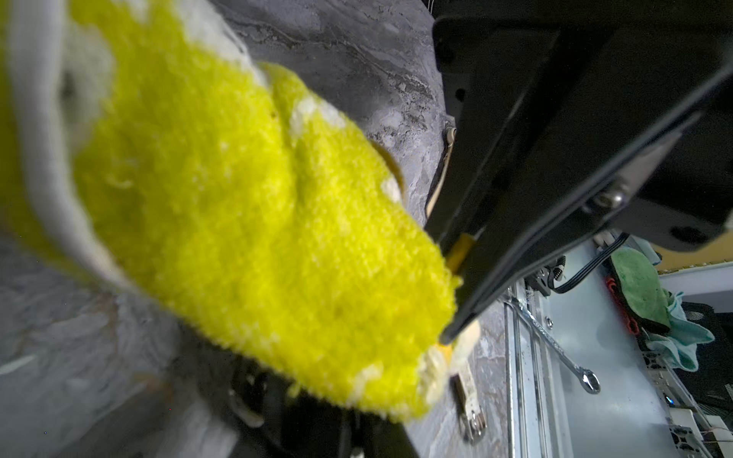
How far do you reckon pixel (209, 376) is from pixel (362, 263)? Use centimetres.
7.9 cm.
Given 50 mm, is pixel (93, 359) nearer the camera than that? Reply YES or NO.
NO.
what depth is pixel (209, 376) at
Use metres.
0.090 m.
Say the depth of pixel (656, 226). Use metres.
0.086 m.
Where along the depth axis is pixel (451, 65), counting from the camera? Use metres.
0.096 m.
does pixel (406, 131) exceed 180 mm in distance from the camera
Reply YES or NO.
YES.
